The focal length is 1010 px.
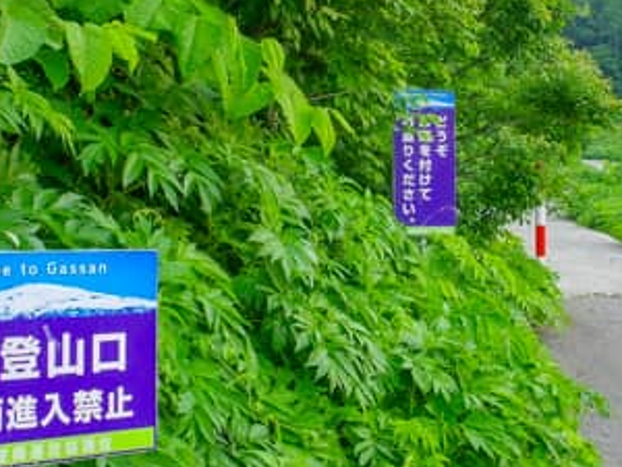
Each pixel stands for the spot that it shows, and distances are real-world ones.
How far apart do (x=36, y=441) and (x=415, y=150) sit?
411 cm

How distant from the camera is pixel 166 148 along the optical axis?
3248 millimetres

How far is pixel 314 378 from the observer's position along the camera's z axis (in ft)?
11.4

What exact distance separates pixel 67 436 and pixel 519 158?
601cm

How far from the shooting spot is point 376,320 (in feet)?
12.6

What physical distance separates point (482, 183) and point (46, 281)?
19.5ft

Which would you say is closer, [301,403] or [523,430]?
[301,403]

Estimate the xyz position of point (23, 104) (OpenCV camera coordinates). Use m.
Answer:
(-0.69, -0.32, 2.54)

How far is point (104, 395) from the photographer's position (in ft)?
7.60

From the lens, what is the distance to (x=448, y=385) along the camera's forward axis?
3.81m

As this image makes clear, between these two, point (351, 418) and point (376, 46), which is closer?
point (351, 418)

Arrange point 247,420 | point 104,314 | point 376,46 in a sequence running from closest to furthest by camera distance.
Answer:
1. point 104,314
2. point 247,420
3. point 376,46

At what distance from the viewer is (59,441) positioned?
2255 millimetres

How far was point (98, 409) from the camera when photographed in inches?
90.8

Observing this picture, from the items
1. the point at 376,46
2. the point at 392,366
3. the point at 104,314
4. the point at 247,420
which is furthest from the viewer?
the point at 376,46

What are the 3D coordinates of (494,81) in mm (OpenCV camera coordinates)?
(1547, -1276, 8394)

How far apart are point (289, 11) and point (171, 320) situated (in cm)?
153

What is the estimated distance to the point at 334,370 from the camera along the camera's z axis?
3349 millimetres

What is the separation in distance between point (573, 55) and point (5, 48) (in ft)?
23.6

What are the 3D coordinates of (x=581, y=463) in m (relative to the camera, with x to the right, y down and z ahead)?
(1.14, 0.97, 4.25)

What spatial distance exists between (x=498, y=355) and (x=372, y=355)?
3.52 feet

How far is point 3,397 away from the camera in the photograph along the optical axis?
2.19 m

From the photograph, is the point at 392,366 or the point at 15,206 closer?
the point at 15,206
